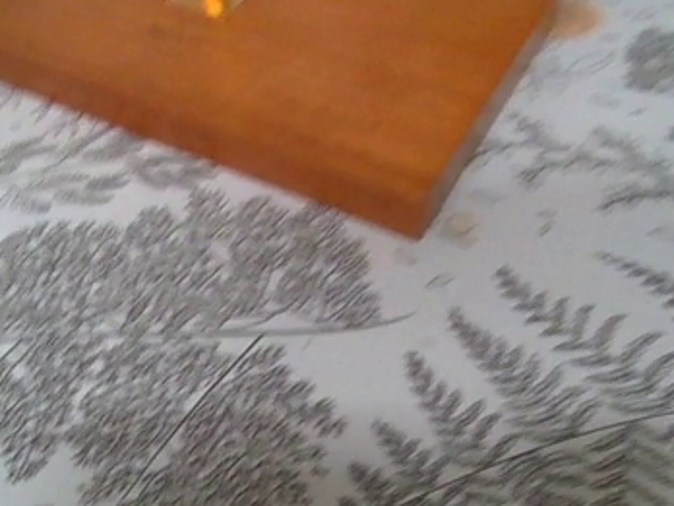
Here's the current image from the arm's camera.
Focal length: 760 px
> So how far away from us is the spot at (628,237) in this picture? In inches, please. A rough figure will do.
Roughly 8 in from the viewpoint.
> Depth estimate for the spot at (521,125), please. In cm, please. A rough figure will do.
I'd estimate 25 cm.
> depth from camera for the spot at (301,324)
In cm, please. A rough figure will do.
19 cm, roughly.
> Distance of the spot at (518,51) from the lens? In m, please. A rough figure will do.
Looks like 0.24 m.
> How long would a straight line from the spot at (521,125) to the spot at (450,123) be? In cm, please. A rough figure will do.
Close to 4 cm.
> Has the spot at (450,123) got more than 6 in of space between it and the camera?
Yes.
